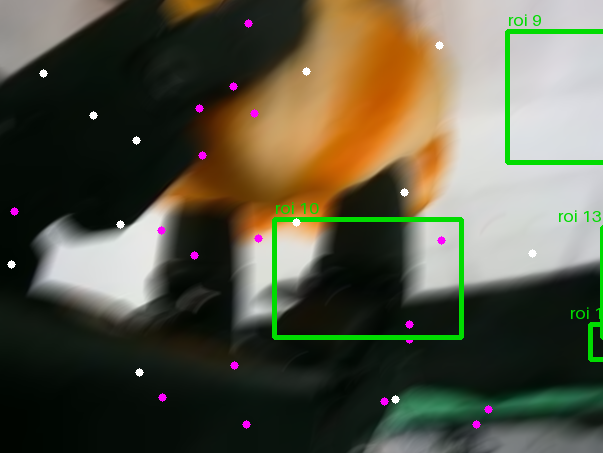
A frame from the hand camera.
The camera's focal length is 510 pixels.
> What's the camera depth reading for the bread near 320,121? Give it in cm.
around 11.3 centimetres
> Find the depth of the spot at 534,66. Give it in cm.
around 17.4 centimetres
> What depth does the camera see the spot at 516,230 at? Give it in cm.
around 33.1 centimetres
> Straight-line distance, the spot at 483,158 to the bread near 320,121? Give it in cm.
around 14.9 centimetres
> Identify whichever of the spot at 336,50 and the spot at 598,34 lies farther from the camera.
the spot at 598,34
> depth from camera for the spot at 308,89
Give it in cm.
around 11.1 centimetres
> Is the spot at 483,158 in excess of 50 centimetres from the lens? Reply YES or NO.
NO
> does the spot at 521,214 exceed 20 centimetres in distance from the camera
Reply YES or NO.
YES
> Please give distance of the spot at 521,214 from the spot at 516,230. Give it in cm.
around 2.7 centimetres
